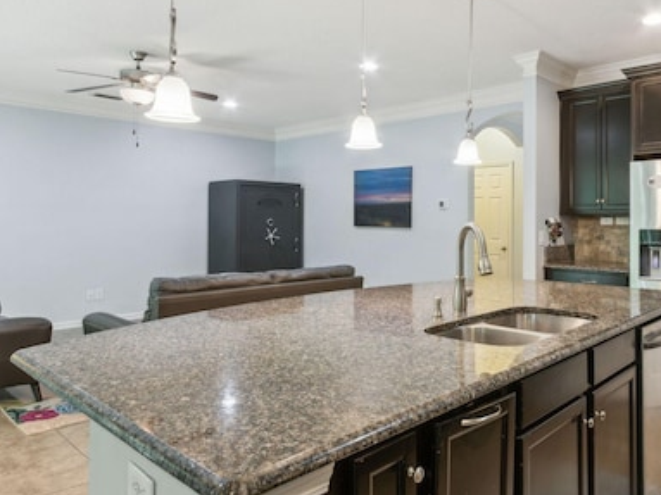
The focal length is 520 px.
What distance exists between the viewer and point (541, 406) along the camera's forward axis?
145 centimetres

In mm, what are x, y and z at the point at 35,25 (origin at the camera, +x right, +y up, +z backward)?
(-2031, 1573, -4001)

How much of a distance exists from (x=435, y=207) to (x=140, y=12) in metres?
3.41

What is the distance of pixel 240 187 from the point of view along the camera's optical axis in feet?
22.9

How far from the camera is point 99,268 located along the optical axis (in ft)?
21.8

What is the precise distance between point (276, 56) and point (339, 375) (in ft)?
12.2

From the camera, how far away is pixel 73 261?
255 inches

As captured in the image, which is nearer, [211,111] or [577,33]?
[577,33]

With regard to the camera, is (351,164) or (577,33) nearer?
(577,33)

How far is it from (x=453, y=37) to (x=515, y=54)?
0.66m

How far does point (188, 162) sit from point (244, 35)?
3.59 m

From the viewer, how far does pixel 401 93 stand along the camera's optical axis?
551cm

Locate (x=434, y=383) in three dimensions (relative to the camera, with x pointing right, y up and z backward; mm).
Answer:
(244, -314, -1186)

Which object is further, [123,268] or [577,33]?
[123,268]

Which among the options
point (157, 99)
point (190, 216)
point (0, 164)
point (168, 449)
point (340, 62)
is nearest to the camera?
point (168, 449)

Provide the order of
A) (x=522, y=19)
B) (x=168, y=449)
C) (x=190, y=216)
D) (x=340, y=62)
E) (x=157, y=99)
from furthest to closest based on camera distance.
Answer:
(x=190, y=216)
(x=340, y=62)
(x=522, y=19)
(x=157, y=99)
(x=168, y=449)

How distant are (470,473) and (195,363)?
2.51 ft

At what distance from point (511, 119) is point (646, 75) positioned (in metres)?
1.65

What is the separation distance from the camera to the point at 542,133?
4160 mm

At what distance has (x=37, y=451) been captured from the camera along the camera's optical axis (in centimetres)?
323

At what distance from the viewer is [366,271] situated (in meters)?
6.70

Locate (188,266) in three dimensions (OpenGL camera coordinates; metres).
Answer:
(-1.83, -0.24, -7.36)

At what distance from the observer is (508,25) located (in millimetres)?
3419
